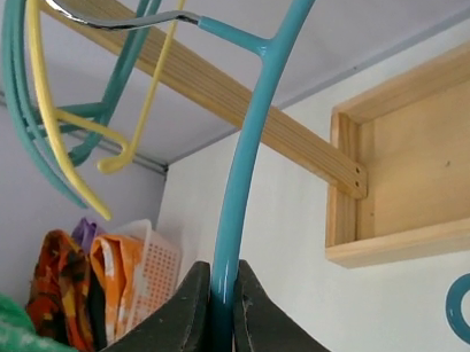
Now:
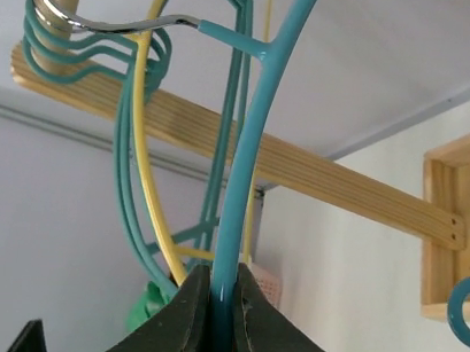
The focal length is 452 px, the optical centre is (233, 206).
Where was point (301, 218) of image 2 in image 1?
[205, 187]
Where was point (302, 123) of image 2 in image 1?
hidden
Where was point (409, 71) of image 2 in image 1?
[320, 30]
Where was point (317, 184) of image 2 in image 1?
[231, 105]
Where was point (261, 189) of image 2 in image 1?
[165, 164]
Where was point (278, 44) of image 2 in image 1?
moved
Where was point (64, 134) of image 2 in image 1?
out of view
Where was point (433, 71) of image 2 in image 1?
[342, 33]
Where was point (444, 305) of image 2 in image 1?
[346, 245]
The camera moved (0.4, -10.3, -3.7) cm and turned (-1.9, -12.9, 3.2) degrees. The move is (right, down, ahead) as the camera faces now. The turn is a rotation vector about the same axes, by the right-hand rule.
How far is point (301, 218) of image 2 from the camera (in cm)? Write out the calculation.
Same point in image 1: (205, 187)
Lens distortion: small
Without the rotation = (205, 187) rotated by (1.9, 12.9, -3.2) degrees = (306, 170)
Shift in y = 170 - 218 = -48 px
Pixels from centre = 170 - 206 = -36 px
Depth = (focal length × move down - pixels from centre × move ahead) / shift = (452 × (-10.3) - (-36) × (-3.7)) / (-48) = (-4655.6 - 133.2) / (-48) = -4788.8 / (-48) = 99.8 cm
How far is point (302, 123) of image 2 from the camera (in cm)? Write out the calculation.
Same point in image 1: hidden, so can't triangulate
Depth by eye ≈ 87.7 cm
